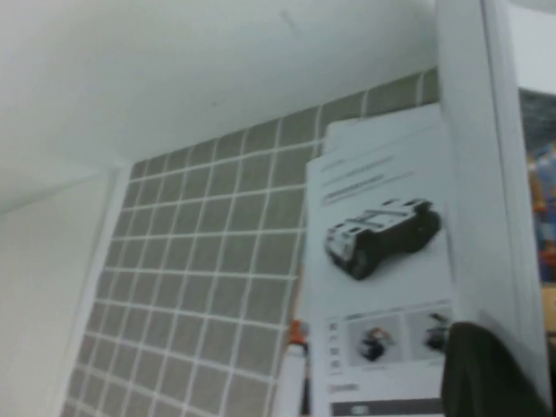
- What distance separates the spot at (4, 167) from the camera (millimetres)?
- The depth of the spot at (4, 167) is 759 millimetres.
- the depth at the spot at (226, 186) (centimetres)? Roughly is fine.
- The spot at (226, 186) sits 53 centimetres from the camera.
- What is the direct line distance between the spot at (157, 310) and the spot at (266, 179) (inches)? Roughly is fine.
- Going straight from the spot at (157, 310) to the spot at (266, 179) covers 7 inches.
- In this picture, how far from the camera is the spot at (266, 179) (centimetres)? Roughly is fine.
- The spot at (266, 179) has a depth from the camera of 49 centimetres.
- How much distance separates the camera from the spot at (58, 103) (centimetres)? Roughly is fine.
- Measured from the camera, the spot at (58, 103) is 55 centimetres away.
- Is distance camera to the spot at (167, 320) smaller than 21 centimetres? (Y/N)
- N.
